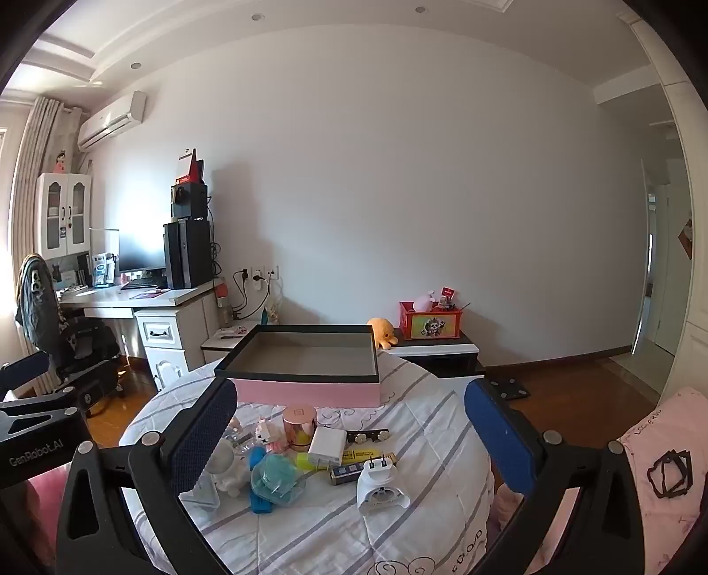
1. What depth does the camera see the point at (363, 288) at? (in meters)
1.601m.
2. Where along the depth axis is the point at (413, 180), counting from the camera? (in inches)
57.1in.
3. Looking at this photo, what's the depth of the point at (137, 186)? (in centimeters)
143.2cm.
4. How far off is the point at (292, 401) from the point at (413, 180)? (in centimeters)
143.4cm.
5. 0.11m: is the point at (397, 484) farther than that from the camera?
Yes.
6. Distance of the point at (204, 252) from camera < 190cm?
Yes.
